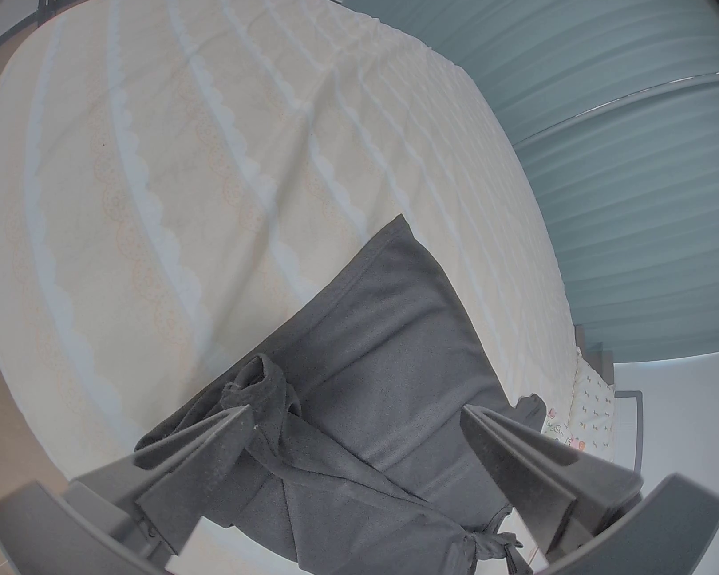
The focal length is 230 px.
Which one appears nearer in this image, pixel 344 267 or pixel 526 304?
pixel 344 267

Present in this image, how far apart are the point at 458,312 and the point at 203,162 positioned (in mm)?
288

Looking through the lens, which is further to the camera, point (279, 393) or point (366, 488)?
point (366, 488)

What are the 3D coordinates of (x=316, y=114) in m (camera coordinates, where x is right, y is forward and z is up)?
(-0.042, 0.198, 0.173)

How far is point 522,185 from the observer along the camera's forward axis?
2.463 feet

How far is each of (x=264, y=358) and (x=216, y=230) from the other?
89 millimetres

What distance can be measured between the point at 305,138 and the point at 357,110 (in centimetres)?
10.9

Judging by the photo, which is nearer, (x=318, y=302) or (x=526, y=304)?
(x=318, y=302)

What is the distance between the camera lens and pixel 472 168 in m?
0.417

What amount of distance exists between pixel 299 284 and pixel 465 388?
0.232m

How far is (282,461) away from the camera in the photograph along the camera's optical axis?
0.116 m

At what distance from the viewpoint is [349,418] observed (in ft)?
0.522

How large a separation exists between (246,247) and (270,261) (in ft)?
0.062

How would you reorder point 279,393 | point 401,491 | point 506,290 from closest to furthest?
1. point 279,393
2. point 401,491
3. point 506,290

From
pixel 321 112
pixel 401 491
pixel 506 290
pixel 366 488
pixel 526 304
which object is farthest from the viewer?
pixel 526 304

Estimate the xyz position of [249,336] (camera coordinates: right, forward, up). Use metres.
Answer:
(-0.071, 0.136, -0.031)

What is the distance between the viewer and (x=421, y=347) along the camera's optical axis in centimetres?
21.9

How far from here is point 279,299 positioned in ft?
0.504

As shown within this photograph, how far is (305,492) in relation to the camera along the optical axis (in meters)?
0.123

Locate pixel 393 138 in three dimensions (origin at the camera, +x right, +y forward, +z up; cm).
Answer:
(4.5, 27.0, 19.4)

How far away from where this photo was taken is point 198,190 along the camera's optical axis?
0.131 metres

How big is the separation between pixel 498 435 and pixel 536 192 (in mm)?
1561

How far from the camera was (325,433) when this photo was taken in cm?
14.4
